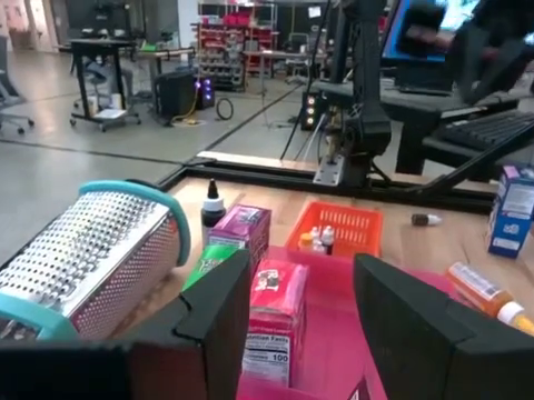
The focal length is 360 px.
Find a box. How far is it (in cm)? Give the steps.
Pixel: (520, 185)
Opposite edges: (501, 254), (524, 169)
Size in pixels = √((524 − 501)² + (254 − 169)²) = 88 px
True size ≈ 13.2 cm
Distance = focal length × true size ÷ size in pixels = 360 × 13.2 ÷ 88 = 54.0 cm
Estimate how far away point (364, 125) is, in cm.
64.2
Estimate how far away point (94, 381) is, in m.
0.036
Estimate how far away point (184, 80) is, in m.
4.681
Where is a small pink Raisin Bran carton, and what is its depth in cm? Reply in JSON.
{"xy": [240, 231], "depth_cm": 34.0}
